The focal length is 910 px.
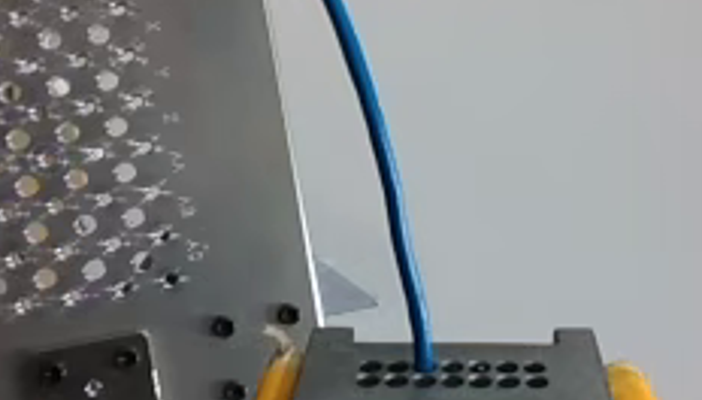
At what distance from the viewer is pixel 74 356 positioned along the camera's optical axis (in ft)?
1.325

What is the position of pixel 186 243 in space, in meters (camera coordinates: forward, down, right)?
(0.417, 0.020, -0.073)

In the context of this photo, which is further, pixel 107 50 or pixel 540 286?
pixel 540 286

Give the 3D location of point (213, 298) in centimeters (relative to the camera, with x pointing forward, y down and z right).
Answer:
(41.9, 4.5, -6.2)

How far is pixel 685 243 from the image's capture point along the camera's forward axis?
1.148 m

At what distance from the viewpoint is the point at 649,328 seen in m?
1.132

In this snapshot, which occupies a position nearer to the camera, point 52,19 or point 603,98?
point 52,19

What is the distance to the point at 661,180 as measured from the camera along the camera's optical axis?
3.755 ft

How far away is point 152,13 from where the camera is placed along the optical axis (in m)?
0.416

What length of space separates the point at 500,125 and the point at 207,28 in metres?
0.727

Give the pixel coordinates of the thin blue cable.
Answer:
(382, 137)

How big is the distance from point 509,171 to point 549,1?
0.217 meters

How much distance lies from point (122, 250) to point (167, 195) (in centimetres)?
3.1

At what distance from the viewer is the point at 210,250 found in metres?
0.419

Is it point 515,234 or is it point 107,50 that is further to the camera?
point 515,234

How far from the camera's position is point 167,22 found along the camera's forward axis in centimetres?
41.7

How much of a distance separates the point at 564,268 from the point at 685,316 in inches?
7.28

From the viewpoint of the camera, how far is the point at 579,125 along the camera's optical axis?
1.125 m
